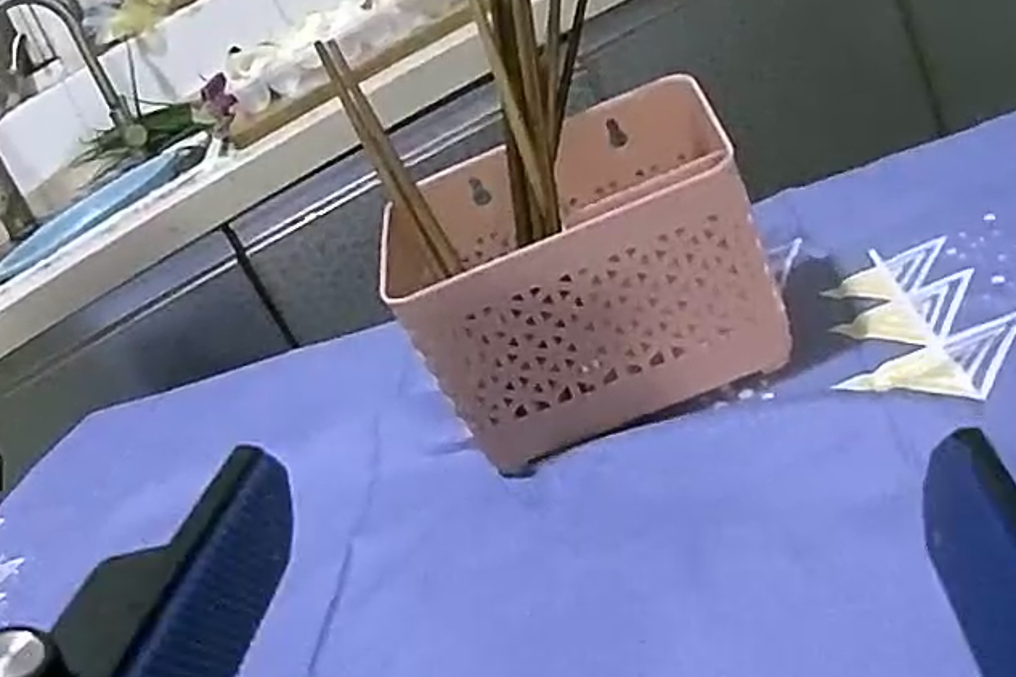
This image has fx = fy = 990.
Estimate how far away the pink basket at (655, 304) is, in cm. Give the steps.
True span ≈ 15.5 cm
Edges: (412, 342), (749, 212)
Apparent span = sqrt((749 - 412)^2 + (342 - 212)^2) = 361 px
Distance = focal length * true span / apparent span = 990 * 15.5 / 361 = 42.5 cm
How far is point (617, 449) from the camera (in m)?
0.430
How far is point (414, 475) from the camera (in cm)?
48.0
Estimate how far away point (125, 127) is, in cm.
118.1
